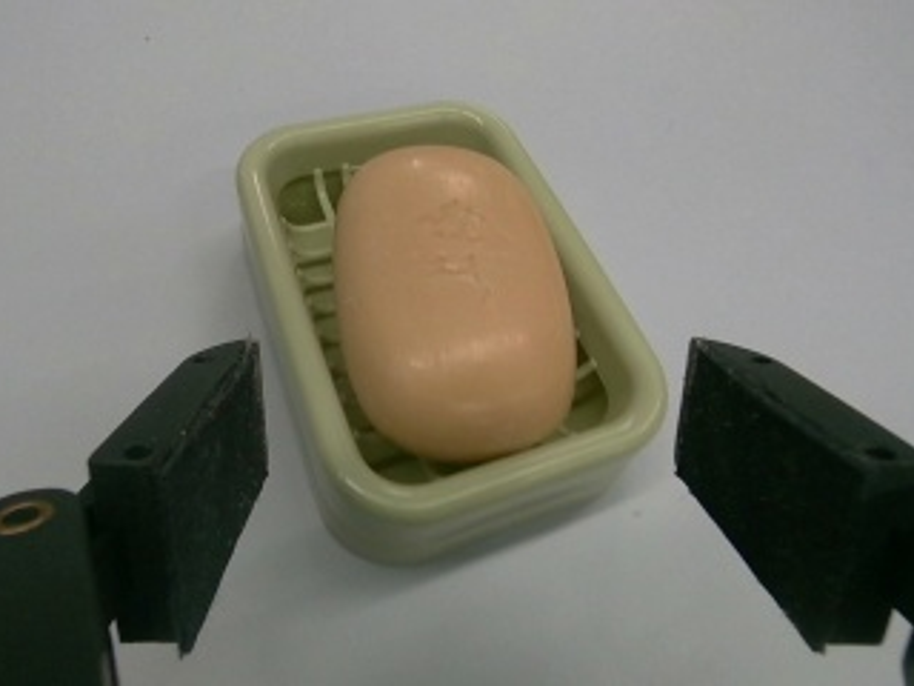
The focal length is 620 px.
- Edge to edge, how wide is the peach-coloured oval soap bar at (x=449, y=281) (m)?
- 0.054 m
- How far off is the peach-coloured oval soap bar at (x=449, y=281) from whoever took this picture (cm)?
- 13.9 cm
